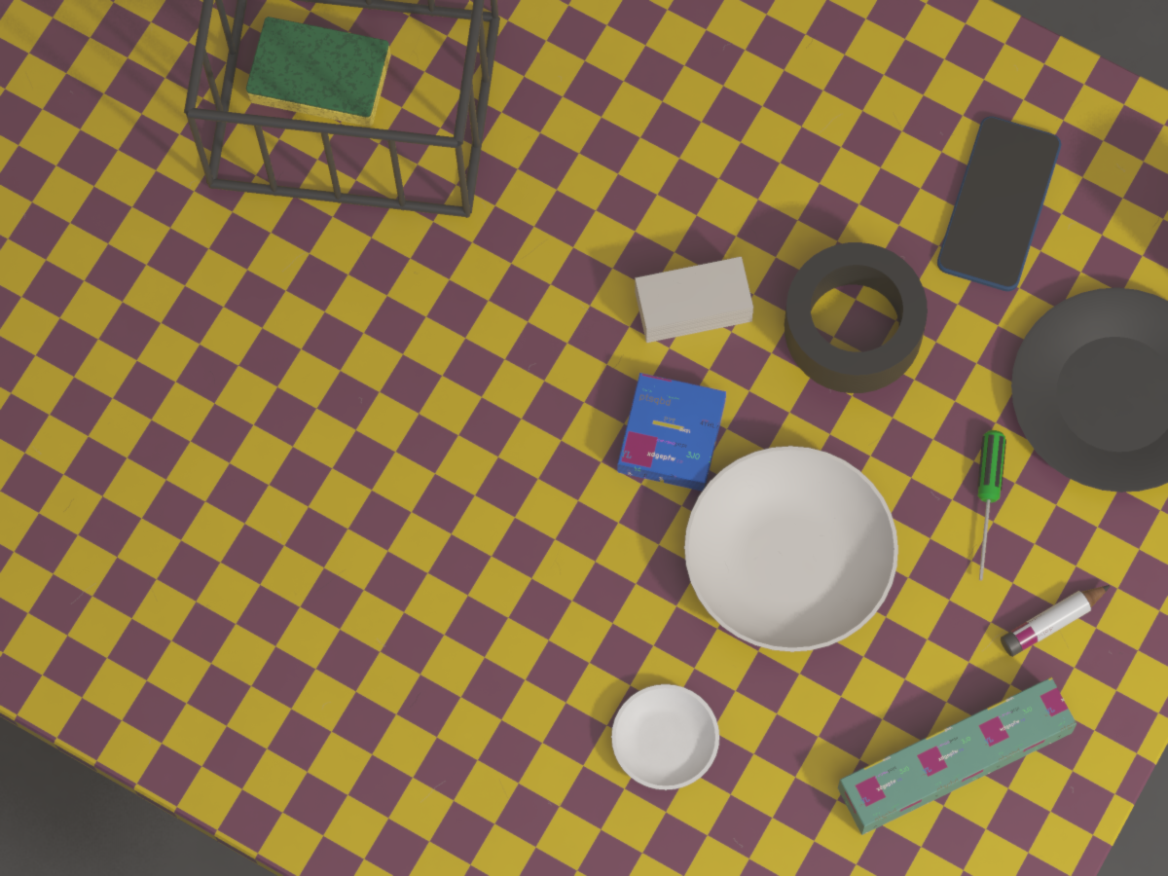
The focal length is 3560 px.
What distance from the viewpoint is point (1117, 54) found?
3980mm

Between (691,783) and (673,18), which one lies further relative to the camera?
(673,18)

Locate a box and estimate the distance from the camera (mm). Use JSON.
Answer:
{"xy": [672, 431], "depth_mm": 2909}

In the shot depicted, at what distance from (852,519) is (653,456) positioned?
17.0 cm

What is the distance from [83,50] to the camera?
3.048 meters

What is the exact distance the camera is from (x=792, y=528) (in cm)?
290.6

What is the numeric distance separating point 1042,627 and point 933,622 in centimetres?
8.8

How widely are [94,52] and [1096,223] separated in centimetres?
86.5

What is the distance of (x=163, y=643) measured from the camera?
2.889 meters

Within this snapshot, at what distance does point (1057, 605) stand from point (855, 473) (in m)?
0.195

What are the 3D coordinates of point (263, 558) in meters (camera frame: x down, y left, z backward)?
(0.098, 0.262, -2.910)

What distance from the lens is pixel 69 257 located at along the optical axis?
2.991 meters

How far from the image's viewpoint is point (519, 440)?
9.634 feet

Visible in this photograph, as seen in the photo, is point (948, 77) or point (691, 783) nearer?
point (691, 783)

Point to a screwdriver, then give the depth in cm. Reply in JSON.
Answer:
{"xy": [990, 477], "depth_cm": 290.1}

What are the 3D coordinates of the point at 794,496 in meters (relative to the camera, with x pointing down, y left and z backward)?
(0.048, -0.172, -2.911)

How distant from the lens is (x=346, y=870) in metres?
2.831

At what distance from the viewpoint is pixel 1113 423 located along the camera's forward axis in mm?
2928
